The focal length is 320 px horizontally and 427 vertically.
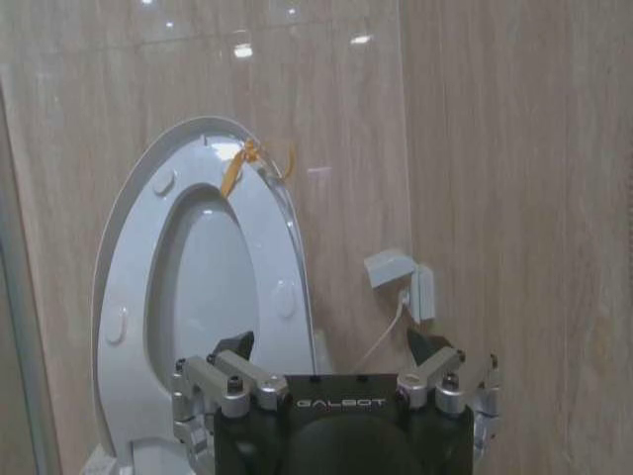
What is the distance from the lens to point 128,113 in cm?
85.6

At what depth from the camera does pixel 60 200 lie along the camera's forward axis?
86.3cm

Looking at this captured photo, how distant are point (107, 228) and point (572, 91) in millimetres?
726

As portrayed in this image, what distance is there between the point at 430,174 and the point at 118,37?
2.812 feet

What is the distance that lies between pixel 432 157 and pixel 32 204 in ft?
3.488

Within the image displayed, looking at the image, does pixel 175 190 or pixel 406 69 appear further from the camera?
pixel 406 69

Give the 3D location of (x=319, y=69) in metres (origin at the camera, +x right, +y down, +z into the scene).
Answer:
(0.000, -0.353, 0.875)

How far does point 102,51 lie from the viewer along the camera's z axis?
2.752ft

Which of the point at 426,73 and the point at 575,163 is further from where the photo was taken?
the point at 426,73

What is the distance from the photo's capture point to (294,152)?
0.879 meters

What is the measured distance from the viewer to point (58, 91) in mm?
842

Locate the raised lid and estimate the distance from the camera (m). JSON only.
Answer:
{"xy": [203, 287], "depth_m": 0.620}

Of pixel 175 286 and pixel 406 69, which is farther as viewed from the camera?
pixel 406 69

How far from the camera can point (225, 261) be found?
622 mm

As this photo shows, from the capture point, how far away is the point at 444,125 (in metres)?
0.701

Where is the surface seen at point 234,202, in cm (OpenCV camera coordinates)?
(-15.7, -5.5, 59.1)

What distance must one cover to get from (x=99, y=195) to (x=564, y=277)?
102.9 cm

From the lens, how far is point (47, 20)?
826 millimetres
